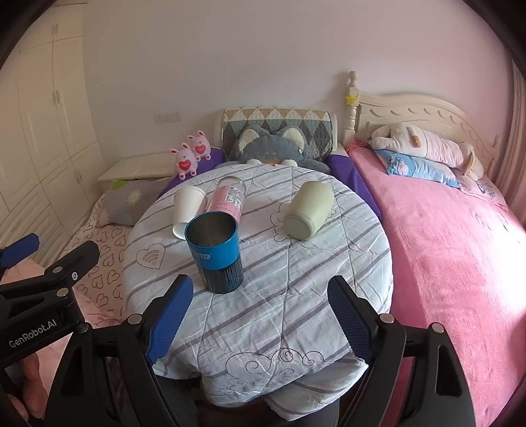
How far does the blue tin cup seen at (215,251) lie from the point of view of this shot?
Approximately 22.6cm.
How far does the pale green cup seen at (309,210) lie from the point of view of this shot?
Approximately 34.1cm.
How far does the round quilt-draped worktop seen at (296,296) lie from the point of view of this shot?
Approximately 27.9cm.
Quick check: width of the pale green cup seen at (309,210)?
roughly 7.3cm
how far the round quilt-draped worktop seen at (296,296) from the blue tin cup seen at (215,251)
That's roughly 13.7cm.
